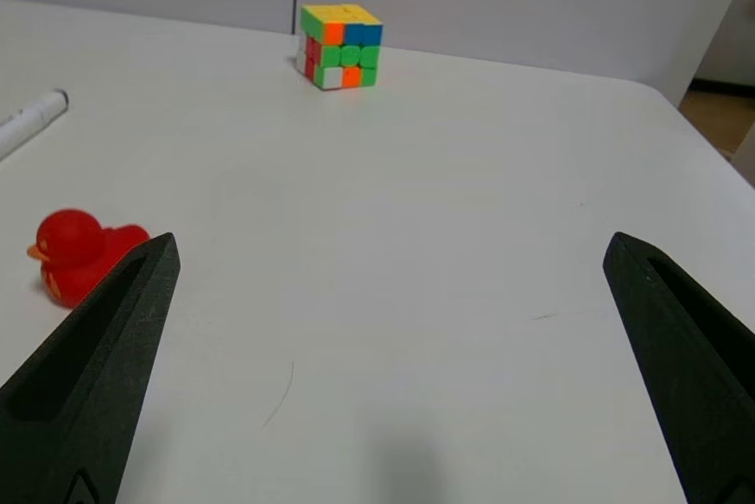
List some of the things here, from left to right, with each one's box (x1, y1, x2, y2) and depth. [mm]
1. red rubber duck: [27, 209, 149, 309]; 242 mm
2. Rubik's cube: [295, 4, 383, 90]; 481 mm

